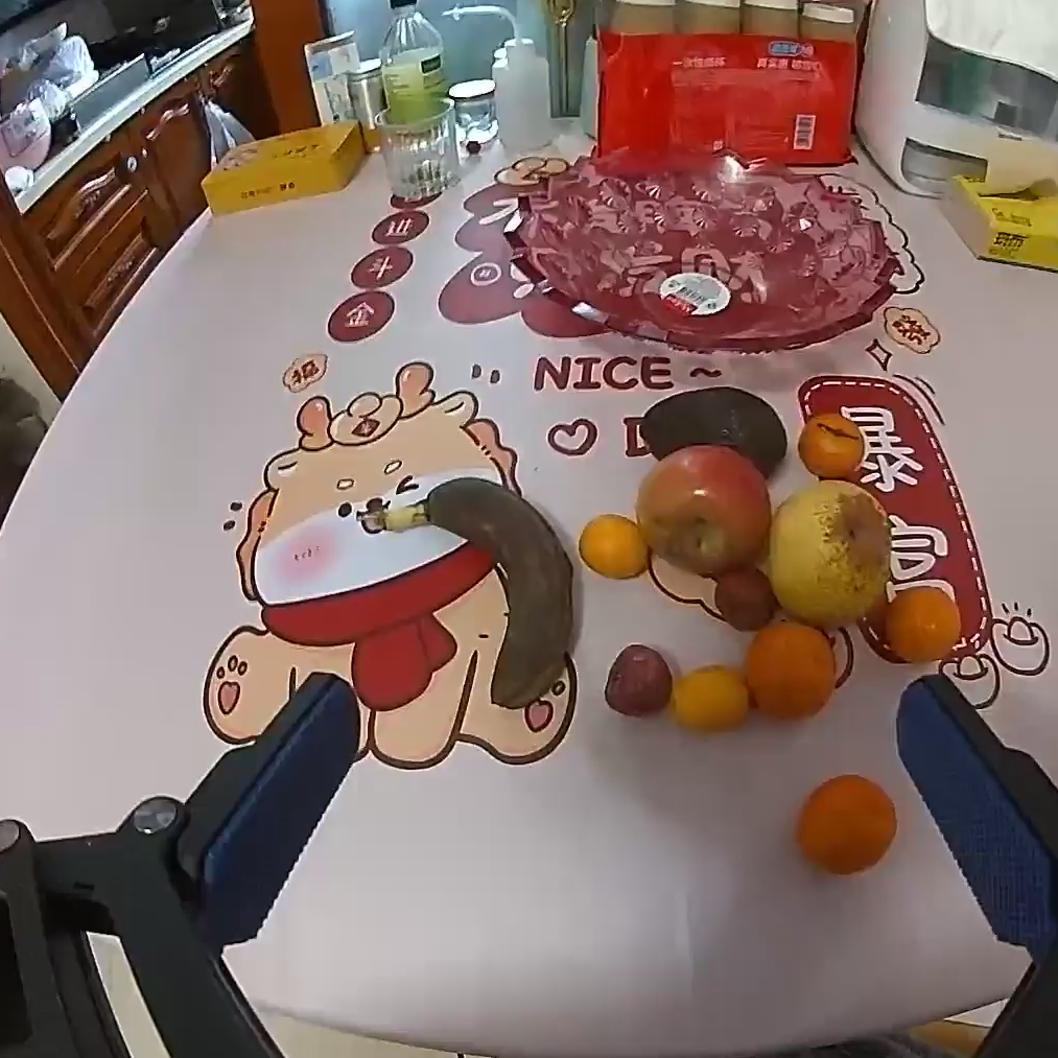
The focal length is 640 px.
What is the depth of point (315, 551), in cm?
34.0
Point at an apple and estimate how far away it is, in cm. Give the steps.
Pixel: (703, 503)
Endpoints: (642, 531), (767, 489)
Size in the image = sqrt((767 - 642)^2 + (531 - 489)^2) = 132 px
True size: about 6.3 cm
Depth = focal length * true size / size in the image = 640 * 6.3 / 132 = 30.5 cm
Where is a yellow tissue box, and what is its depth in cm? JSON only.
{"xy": [297, 164], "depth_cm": 56.3}
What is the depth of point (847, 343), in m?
0.447
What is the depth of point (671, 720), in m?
0.291
